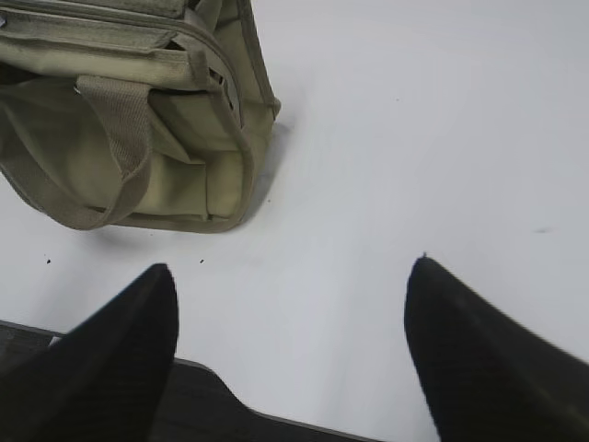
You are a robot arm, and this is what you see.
Depth to the surface at <21, 255>, please. approx. 40.1 cm
Depth to the bag at <184, 139>, please. approx. 35.3 cm
Depth to the surface at <288, 63>, please. approx. 50.2 cm
Depth to the surface at <335, 166>, please. approx. 42.4 cm
Depth to the surface at <181, 72>, please. approx. 27.5 cm
Depth to the surface at <420, 246>, please. approx. 37.2 cm
Tell me the distance between the bag at <184, 139> and the surface at <21, 255>. approx. 18.8 cm
Find how much deeper the surface at <224, 389> is than the surface at <421, 358> in this image. approx. 22.4 cm
